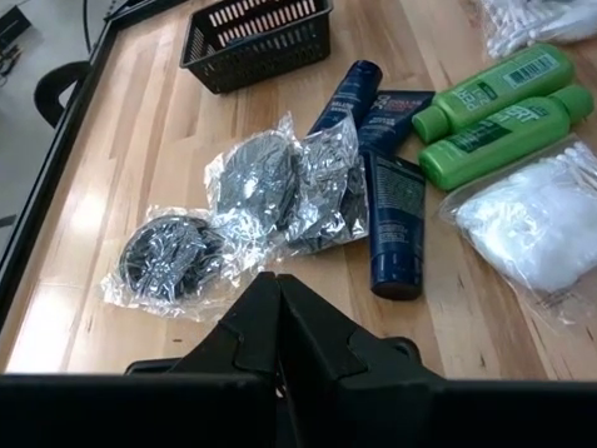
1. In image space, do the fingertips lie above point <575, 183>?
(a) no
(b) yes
a
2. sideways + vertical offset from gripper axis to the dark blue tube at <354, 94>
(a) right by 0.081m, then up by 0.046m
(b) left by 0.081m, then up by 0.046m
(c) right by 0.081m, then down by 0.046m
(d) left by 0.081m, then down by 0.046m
a
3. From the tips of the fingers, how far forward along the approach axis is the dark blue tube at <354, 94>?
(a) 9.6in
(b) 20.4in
a
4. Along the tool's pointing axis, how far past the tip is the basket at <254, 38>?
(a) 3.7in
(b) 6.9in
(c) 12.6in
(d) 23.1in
c
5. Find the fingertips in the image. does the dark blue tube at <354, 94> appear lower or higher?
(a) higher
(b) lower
a
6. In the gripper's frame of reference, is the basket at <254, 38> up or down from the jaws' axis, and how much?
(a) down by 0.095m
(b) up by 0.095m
b
